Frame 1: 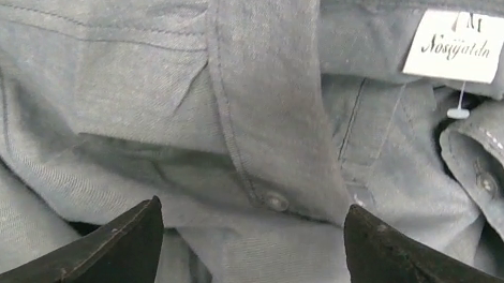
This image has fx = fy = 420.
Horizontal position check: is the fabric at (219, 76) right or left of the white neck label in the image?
left
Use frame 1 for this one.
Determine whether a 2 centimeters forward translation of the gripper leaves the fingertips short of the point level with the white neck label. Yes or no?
Yes.
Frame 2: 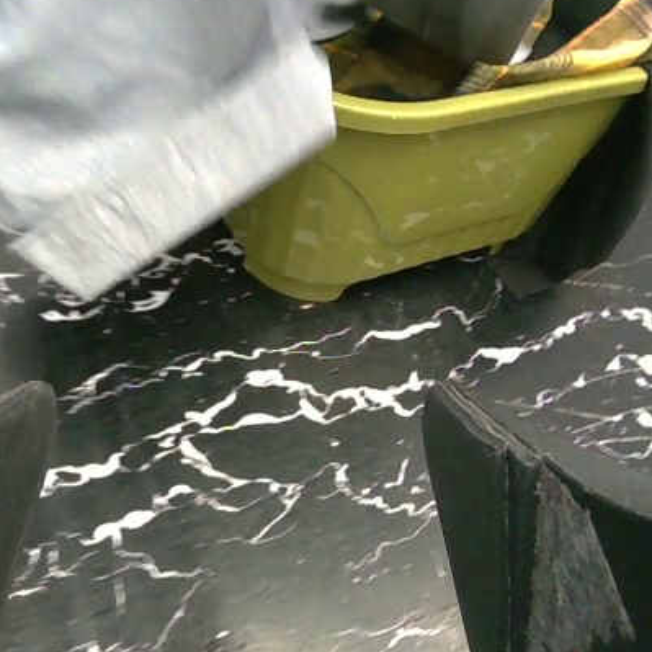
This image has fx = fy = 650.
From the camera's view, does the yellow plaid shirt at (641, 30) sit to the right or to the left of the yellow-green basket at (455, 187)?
right
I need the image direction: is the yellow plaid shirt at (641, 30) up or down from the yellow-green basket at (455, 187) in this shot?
up
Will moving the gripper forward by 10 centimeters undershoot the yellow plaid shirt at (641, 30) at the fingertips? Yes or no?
Yes.
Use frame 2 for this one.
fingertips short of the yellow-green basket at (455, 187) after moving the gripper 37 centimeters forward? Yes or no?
No.
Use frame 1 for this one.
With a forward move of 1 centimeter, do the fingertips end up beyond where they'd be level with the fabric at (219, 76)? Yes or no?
No.
